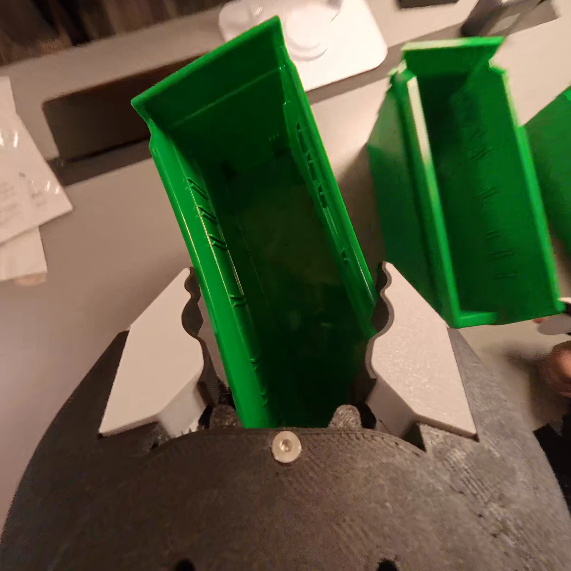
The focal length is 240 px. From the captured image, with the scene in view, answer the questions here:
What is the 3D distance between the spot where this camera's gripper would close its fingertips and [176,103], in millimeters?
128

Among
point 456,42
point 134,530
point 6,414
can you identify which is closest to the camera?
point 134,530

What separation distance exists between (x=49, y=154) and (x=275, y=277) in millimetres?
371

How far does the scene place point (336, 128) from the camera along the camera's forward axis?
14.20 inches

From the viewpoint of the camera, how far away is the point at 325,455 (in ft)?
0.161

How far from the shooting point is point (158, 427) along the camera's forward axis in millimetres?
59

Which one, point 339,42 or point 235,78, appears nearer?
point 235,78

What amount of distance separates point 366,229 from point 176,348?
12.95 inches

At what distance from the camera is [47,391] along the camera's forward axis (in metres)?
0.304

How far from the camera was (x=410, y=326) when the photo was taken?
0.281 feet

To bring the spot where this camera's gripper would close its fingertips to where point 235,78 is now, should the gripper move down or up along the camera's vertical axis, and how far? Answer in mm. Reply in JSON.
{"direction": "up", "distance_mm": 121}

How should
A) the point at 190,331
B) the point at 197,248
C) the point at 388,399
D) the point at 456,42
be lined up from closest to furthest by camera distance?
the point at 388,399, the point at 190,331, the point at 197,248, the point at 456,42

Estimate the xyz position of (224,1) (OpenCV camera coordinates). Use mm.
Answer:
(-336, -1580, 1331)

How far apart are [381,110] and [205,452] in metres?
0.377

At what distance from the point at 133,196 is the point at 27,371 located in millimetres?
262

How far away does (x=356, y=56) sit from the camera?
368 mm

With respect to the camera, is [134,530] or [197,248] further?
[197,248]

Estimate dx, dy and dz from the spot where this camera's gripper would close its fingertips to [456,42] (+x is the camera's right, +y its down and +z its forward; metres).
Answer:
(0.170, -0.226, 0.086)

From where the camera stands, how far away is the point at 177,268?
12.93 inches

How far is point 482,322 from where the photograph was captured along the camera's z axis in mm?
241

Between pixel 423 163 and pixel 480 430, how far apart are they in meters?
0.241

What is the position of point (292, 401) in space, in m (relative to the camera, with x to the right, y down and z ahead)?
(0.006, 0.097, 0.201)

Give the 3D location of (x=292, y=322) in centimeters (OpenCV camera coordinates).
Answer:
(0.7, 3.6, 23.0)

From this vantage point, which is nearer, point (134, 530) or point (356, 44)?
point (134, 530)

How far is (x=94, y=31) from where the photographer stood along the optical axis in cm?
126.0

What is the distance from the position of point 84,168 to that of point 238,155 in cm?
25.9

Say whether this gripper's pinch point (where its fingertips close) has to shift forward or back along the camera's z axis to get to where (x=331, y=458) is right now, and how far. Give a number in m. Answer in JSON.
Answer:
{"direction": "back", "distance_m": 0.104}
